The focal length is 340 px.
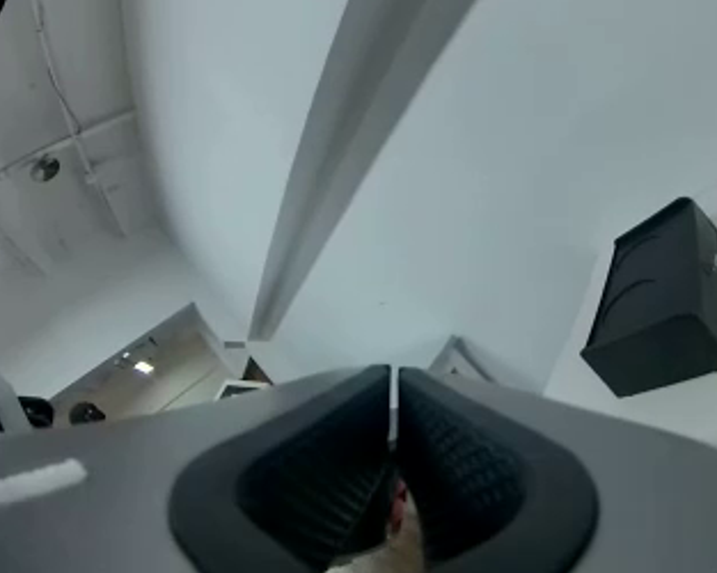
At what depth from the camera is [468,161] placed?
0.684 m

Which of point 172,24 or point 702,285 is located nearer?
point 702,285

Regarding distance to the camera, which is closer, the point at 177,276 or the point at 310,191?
the point at 310,191

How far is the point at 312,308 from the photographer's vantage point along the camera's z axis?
1.777 meters

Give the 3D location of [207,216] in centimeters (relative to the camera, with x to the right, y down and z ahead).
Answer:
(-80.7, -34.3, 174.2)

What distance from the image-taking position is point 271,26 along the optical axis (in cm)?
63.1

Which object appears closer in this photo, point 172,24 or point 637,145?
point 637,145

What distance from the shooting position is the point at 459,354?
1070 millimetres

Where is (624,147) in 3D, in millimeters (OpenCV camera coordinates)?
(454, -216, 452)

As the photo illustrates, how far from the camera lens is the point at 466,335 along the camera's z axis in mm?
1068

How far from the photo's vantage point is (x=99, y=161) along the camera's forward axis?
2.008 meters

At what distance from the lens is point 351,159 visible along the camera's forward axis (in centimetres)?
93.0

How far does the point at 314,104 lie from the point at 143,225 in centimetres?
295.7

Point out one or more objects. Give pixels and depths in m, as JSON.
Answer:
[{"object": "box", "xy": [665, 299], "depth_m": 0.268}]

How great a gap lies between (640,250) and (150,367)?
5710mm

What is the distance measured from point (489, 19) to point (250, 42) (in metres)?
0.594

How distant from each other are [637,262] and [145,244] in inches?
137.47

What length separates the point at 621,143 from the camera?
17.71 inches
